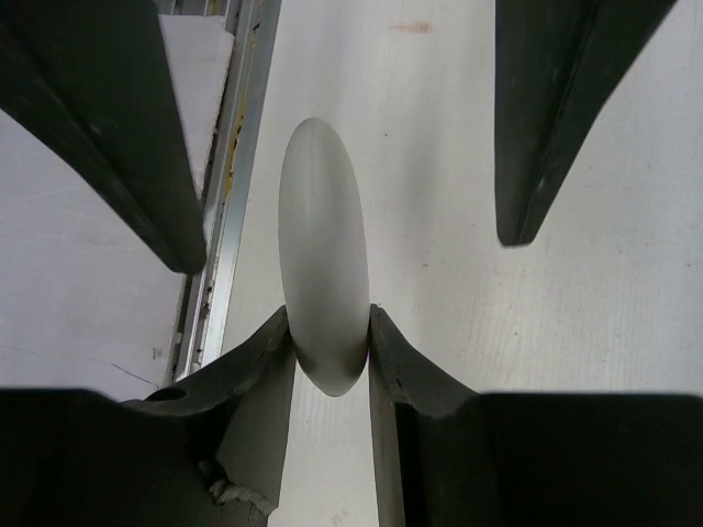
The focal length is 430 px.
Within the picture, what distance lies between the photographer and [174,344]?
314 mm

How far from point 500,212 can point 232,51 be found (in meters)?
0.310

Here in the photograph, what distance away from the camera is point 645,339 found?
258 mm

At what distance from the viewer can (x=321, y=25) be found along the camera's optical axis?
12.61 inches

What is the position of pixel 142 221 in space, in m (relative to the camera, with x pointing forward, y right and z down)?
(0.093, -0.046, -0.011)

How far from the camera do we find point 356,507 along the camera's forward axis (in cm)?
27.9

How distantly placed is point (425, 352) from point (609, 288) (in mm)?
121

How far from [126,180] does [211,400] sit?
0.153 feet

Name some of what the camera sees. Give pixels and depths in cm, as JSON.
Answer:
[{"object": "white oval compact", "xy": [321, 253], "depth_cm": 10.1}]

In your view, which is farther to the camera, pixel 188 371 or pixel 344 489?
pixel 188 371

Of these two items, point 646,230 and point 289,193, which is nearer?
point 289,193

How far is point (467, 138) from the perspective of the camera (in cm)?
29.1

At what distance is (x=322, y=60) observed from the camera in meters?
0.317

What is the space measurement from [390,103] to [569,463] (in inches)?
11.94

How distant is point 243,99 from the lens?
0.330 m

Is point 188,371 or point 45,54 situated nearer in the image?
point 45,54

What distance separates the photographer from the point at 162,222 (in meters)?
0.095

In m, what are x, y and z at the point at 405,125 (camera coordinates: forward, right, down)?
(0.300, 0.038, -0.101)
